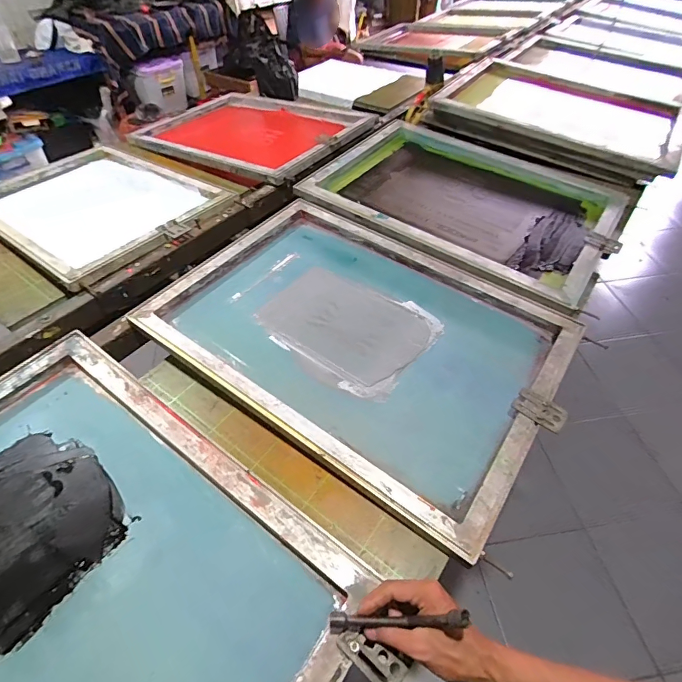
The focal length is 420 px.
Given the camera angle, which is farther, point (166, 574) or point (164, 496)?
point (164, 496)

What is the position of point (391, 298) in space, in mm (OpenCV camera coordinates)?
(110, -93, 914)

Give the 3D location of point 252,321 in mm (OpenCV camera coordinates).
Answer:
(-180, -39, 844)

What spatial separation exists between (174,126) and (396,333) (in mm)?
1402

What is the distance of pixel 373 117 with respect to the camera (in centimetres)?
154.0

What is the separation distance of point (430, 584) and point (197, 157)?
1.45 metres

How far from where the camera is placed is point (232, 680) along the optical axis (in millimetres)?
478

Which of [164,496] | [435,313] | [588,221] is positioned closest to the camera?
[164,496]

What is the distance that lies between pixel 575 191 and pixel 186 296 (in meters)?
1.14

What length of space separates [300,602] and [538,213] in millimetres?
1128

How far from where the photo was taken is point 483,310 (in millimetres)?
870

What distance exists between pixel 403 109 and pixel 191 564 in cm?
178.1

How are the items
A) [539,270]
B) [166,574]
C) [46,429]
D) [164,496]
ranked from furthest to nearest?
[539,270]
[46,429]
[164,496]
[166,574]

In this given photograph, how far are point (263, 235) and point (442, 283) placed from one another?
44.3cm

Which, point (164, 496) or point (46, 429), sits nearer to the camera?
point (164, 496)

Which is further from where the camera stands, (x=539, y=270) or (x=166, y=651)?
(x=539, y=270)

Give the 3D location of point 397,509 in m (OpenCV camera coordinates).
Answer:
(0.079, 0.239, 0.590)

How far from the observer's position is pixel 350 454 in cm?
63.1

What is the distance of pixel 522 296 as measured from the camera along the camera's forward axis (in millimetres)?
877

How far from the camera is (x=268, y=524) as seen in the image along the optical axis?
1.866ft

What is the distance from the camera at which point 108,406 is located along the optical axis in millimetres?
694

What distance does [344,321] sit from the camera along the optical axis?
0.86 m

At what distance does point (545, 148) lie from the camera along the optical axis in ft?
4.44
